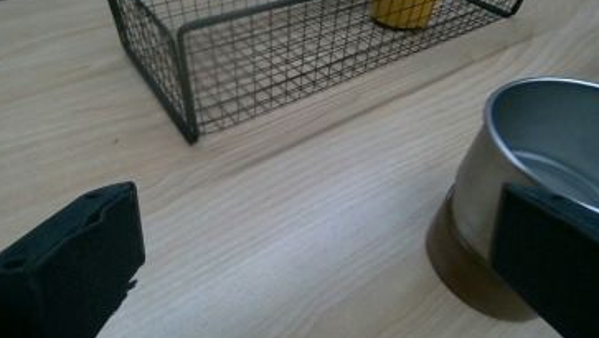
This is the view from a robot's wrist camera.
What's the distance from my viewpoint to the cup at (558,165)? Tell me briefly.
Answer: The cup at (558,165) sits 18.0 cm from the camera.
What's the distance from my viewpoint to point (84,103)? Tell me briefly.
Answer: Point (84,103) sits 25.9 cm from the camera.
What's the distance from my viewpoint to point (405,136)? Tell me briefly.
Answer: Point (405,136) sits 25.6 cm from the camera.
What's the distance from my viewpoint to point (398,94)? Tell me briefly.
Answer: Point (398,94) sits 28.8 cm from the camera.
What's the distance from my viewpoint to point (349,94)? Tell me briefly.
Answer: Point (349,94) sits 28.5 cm from the camera.
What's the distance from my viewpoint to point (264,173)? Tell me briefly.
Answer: Point (264,173) sits 22.5 cm from the camera.
